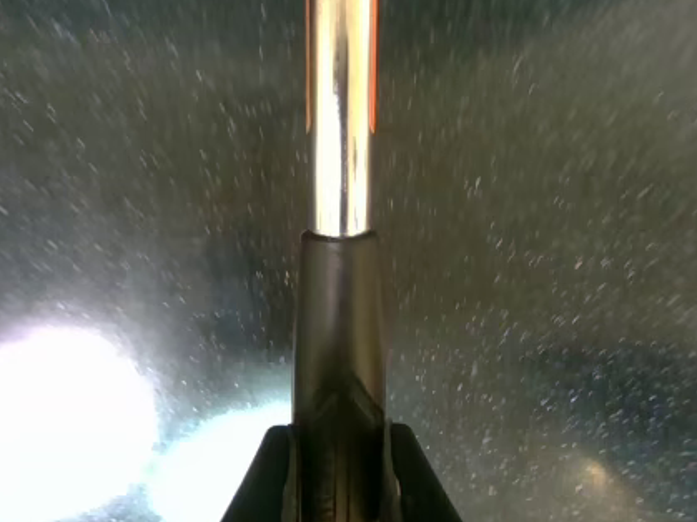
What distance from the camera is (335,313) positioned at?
0.282 feet

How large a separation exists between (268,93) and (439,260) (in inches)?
3.60

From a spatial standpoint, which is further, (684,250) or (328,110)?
(684,250)

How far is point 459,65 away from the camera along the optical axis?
0.721 ft

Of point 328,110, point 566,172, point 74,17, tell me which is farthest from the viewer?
point 566,172

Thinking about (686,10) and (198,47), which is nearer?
(198,47)

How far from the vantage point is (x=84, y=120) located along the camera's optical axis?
19.2cm

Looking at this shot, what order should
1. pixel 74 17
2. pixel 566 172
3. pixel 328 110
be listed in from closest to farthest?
pixel 328 110 < pixel 74 17 < pixel 566 172

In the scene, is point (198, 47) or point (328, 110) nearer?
point (328, 110)

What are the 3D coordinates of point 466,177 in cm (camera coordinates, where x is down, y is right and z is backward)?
(-3.4, 4.7, -21.9)

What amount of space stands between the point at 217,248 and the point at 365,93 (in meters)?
0.13

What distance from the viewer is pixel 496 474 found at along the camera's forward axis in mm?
219

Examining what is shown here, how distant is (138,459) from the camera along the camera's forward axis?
0.635ft

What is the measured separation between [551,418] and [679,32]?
17.5 cm

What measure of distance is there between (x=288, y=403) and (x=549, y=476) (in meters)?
0.11

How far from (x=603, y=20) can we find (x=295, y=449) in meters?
0.23

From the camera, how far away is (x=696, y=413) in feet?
0.78

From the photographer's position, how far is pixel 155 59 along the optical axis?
7.76 inches

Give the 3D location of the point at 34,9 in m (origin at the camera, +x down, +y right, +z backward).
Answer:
(-0.089, -0.111, -0.189)

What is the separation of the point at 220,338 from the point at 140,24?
0.12 metres

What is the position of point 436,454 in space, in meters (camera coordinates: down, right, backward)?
(0.076, 0.035, -0.214)

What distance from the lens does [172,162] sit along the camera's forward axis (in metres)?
0.20

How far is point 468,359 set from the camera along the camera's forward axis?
217 millimetres
